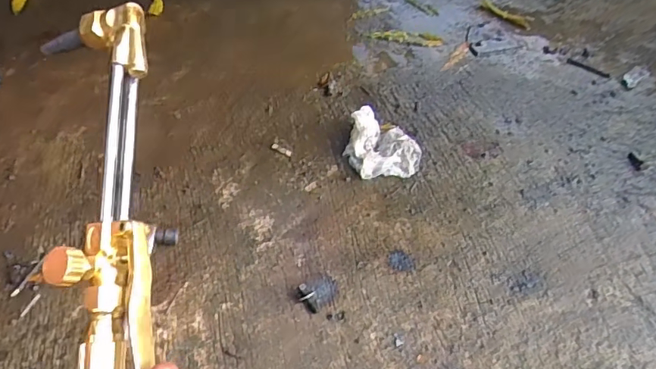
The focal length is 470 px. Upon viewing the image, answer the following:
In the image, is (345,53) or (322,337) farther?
(345,53)

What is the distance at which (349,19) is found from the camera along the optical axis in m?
1.16

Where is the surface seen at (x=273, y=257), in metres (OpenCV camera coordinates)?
(-0.083, 0.110, 0.717)

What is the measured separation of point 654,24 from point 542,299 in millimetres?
767

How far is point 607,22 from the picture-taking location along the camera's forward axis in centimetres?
106.0

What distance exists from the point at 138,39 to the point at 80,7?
1.09 metres

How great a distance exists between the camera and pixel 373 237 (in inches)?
28.80

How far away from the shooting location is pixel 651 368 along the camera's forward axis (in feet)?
1.87

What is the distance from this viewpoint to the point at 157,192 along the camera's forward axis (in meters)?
0.80

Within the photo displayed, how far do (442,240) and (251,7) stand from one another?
84.1 centimetres

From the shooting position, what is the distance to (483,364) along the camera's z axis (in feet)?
1.95

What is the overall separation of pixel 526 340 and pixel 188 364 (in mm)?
441

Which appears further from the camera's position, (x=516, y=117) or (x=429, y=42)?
(x=429, y=42)

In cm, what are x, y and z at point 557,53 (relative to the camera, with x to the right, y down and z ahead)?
(49.8, -28.5, 101.2)

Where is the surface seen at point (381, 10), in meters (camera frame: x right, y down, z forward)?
(0.134, -0.436, 1.178)

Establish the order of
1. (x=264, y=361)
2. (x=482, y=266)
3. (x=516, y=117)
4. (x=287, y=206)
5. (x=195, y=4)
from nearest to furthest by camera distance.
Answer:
(x=264, y=361), (x=482, y=266), (x=287, y=206), (x=516, y=117), (x=195, y=4)

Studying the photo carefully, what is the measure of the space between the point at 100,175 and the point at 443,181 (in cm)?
60.1

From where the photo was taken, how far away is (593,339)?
0.60m

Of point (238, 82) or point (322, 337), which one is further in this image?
point (238, 82)

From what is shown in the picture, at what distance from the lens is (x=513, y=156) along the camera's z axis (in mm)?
816

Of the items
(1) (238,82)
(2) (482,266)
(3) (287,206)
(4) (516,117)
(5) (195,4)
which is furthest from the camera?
(5) (195,4)

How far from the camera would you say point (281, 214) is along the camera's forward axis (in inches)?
30.34

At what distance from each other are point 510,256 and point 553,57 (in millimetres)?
535
